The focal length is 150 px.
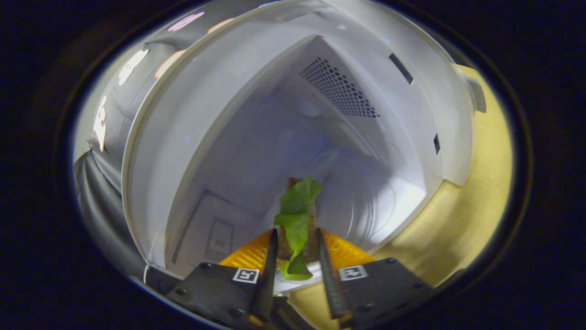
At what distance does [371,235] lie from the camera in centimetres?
13.4

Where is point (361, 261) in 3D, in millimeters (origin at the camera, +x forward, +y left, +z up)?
(70, -45, -69)

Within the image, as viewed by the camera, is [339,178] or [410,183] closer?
[410,183]

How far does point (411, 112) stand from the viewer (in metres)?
0.062

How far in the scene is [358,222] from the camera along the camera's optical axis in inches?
6.18

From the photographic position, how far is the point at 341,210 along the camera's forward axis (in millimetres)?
185

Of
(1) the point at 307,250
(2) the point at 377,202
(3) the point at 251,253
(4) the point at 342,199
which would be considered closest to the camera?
(3) the point at 251,253

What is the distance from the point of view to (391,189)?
0.483ft

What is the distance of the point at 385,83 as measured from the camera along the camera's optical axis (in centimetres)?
5.5

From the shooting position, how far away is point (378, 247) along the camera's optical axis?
133 mm

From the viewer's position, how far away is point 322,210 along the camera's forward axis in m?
0.209

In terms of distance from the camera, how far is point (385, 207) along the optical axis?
0.141 m

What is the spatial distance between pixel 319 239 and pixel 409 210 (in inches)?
4.14

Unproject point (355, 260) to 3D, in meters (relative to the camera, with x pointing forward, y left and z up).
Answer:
(0.072, -0.041, -0.068)

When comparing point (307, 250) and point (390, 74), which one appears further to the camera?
point (307, 250)

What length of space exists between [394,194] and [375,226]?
0.157ft

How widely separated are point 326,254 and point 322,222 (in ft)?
0.373

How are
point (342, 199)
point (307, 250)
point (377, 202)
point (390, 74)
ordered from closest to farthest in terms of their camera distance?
point (390, 74)
point (307, 250)
point (377, 202)
point (342, 199)

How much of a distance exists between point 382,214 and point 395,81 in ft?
0.498

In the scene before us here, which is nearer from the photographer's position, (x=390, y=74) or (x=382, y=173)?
(x=390, y=74)

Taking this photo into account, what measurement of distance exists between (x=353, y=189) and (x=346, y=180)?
0.90 inches

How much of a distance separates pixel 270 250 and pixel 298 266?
0.028 metres

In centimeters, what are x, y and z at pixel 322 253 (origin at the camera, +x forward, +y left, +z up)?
(9.0, -2.2, -7.2)
